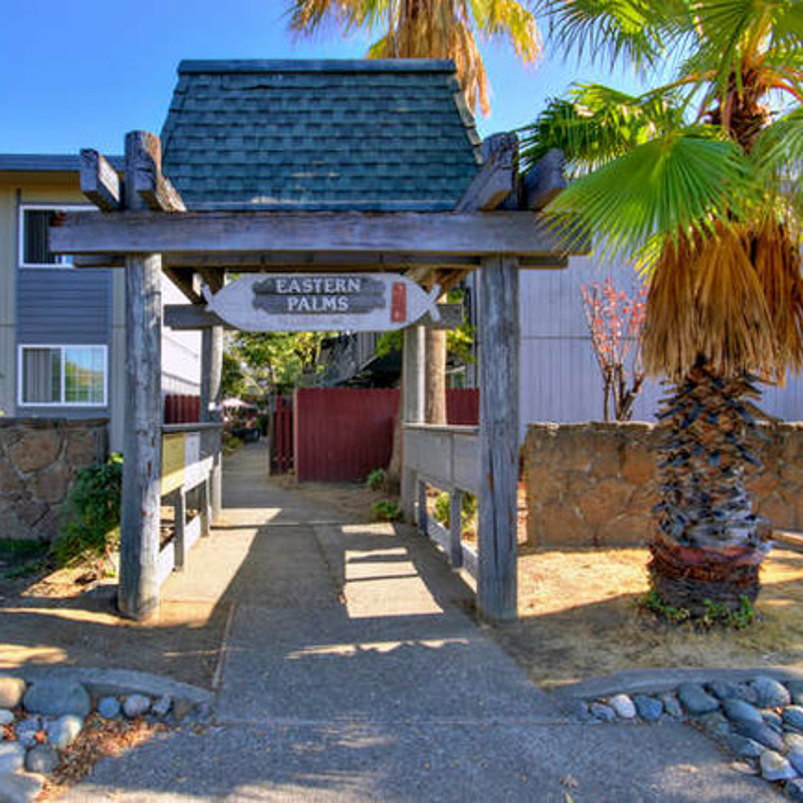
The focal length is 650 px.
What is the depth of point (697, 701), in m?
3.386
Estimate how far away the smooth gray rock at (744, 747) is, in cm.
302.0
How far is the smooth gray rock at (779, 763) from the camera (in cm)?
284.0
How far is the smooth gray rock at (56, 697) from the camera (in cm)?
333.6
